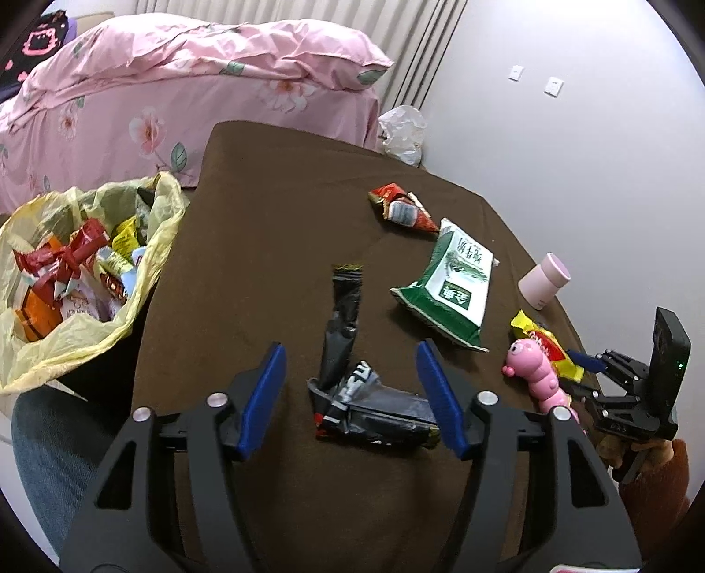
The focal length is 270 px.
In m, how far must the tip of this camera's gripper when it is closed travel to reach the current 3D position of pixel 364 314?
0.060

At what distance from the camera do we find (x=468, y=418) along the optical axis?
0.226 ft

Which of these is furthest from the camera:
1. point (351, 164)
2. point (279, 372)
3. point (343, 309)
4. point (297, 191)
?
point (351, 164)

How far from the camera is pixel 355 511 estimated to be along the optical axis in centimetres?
9.9

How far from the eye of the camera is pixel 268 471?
101 millimetres

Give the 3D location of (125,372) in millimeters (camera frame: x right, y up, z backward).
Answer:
(-136, -55, -115)

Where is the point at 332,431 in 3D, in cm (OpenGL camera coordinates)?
(-0.8, -7.3, -11.8)

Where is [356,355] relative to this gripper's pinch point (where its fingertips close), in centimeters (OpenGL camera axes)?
(0.5, -1.1, -3.4)

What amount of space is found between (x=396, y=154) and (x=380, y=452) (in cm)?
190.5

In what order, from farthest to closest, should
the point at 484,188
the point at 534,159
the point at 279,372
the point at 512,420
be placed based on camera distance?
the point at 484,188 → the point at 534,159 → the point at 279,372 → the point at 512,420

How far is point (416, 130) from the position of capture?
1643 millimetres

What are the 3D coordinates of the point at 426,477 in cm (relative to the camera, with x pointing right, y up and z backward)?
(4.5, -11.4, -12.3)

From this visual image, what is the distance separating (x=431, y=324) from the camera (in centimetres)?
18.8

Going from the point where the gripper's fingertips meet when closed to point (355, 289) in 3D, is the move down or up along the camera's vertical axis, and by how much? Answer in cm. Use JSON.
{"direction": "up", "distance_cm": 3.1}

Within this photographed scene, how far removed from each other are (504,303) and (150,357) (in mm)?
332

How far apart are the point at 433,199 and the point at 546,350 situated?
0.281 meters

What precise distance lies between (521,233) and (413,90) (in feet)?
5.359

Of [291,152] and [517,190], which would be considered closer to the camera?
[291,152]

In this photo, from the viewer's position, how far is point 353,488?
10.8 centimetres

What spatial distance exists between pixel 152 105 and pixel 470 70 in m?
1.756

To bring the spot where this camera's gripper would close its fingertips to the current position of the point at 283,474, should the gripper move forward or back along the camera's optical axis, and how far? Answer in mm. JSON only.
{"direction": "back", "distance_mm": 28}

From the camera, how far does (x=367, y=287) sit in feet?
0.678

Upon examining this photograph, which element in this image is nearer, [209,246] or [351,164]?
[209,246]

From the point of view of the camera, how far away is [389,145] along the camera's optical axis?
5.629ft

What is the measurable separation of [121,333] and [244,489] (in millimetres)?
110

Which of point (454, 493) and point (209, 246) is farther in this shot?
point (209, 246)

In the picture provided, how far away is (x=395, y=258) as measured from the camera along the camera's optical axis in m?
0.246
